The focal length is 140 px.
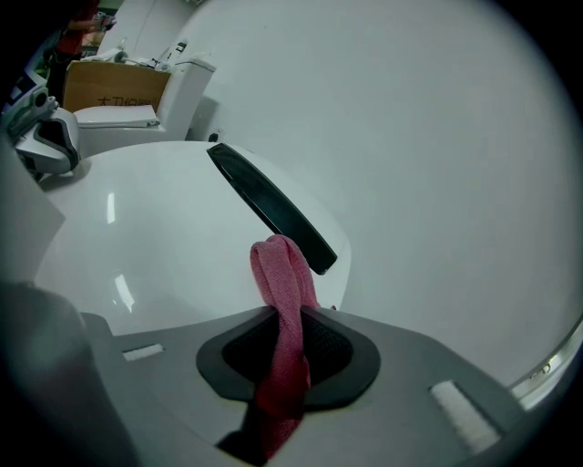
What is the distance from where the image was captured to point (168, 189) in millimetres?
128

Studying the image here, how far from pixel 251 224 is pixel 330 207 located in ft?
0.944

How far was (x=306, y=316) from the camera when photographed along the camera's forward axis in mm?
87

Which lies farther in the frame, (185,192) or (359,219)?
(359,219)

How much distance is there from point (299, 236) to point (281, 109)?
1.539 ft

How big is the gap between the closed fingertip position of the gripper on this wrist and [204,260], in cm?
7.6

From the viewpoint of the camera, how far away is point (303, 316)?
0.090 m

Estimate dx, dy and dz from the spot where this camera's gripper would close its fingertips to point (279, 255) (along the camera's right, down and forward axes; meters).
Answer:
(-0.003, -0.035, 0.007)

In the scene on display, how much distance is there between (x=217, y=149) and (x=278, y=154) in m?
0.249

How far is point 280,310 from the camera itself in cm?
9.3

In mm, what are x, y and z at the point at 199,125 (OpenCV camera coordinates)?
(-501, -600, 555)

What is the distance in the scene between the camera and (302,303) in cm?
10.6

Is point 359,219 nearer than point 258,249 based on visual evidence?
No

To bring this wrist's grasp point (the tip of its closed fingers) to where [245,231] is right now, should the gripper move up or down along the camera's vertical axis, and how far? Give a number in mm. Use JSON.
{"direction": "up", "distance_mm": 57}

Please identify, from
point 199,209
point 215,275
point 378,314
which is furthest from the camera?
point 378,314

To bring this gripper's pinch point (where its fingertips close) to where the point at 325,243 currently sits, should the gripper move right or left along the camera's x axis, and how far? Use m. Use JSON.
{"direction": "right", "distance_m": 0.056}

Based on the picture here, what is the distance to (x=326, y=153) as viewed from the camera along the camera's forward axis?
0.358 meters

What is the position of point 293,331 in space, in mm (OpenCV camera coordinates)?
(2, 66, 83)

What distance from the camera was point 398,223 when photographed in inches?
12.35

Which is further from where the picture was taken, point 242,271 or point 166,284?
point 242,271

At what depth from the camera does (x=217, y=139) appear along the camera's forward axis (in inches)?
20.35

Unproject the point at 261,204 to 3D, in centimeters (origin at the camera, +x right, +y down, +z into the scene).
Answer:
(-4.1, -4.2, 18.9)

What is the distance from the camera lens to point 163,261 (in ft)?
0.287

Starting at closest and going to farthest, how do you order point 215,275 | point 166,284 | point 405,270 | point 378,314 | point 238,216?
point 166,284
point 215,275
point 238,216
point 405,270
point 378,314

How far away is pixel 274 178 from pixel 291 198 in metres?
0.054

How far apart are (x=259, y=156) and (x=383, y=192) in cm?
32.8

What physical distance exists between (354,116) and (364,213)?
0.910ft
